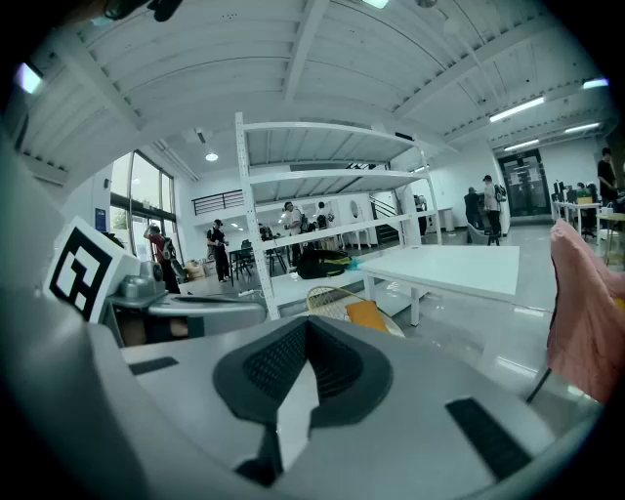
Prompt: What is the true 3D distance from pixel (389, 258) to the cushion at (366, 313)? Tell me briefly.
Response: A straight line from pixel (389, 258) to the cushion at (366, 313) would be 414 mm long.

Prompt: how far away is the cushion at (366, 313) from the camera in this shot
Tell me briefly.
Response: The depth of the cushion at (366, 313) is 704 mm.

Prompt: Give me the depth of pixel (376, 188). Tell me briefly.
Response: Pixel (376, 188) lies at roughly 1777 mm from the camera.

